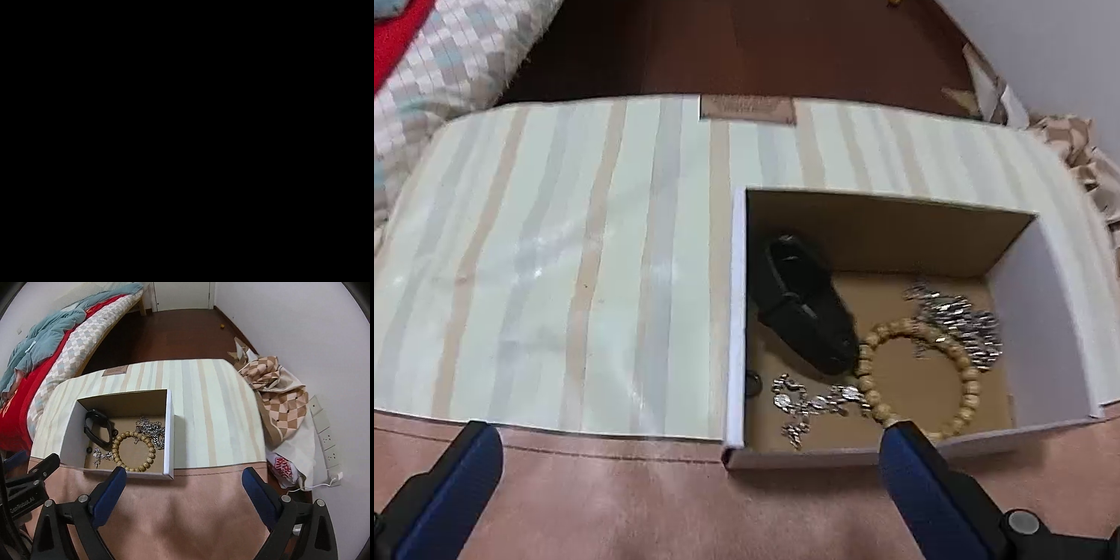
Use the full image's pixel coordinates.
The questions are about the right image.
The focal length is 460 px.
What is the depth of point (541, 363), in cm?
24.0
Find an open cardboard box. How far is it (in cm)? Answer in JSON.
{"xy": [1058, 302], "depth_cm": 18.0}
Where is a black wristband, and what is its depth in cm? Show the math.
Pixel: (806, 307)
Edges: (765, 236), (834, 377)
Size in pixels = √((834 - 765)² + (377 - 236)²) = 157 px
Real size ≈ 7.8 cm
Distance from the camera = focal length × real size / size in pixels = 460 × 7.8 / 157 = 22.9 cm
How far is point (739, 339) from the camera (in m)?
0.171
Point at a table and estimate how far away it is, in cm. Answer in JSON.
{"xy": [551, 277], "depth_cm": 26.6}
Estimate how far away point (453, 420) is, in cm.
22.4
